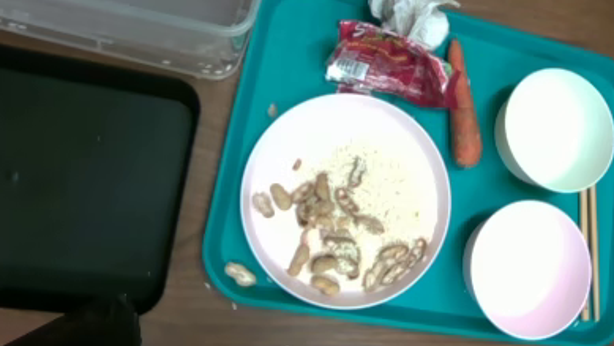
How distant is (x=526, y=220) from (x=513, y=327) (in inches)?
3.81

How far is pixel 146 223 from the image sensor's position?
44.9 centimetres

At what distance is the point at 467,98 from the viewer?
1.537 feet

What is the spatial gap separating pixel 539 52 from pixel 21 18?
47.8 cm

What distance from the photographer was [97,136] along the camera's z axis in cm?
45.2

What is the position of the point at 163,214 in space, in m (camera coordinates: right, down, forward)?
(-0.116, 0.033, 0.451)

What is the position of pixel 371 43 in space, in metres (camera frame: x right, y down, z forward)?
(0.058, -0.115, 0.447)

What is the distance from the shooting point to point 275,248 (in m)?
0.453

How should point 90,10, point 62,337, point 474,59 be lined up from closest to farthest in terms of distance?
point 62,337, point 90,10, point 474,59

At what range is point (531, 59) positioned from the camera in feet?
1.669

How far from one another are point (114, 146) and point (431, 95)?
281 millimetres

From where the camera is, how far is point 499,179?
489 millimetres

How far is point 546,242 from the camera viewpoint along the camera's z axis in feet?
1.514

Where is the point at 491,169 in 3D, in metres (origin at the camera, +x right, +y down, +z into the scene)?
(0.184, -0.003, 0.489)

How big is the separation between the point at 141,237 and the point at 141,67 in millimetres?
144

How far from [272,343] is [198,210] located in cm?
12.9

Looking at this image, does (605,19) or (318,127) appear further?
(605,19)

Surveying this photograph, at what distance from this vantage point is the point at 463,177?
48.5cm

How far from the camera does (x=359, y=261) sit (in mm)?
455

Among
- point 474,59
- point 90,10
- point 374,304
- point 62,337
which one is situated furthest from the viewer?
point 474,59

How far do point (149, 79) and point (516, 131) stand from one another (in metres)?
0.334

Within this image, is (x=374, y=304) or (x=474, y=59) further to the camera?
(x=474, y=59)

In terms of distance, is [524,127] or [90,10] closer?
[90,10]
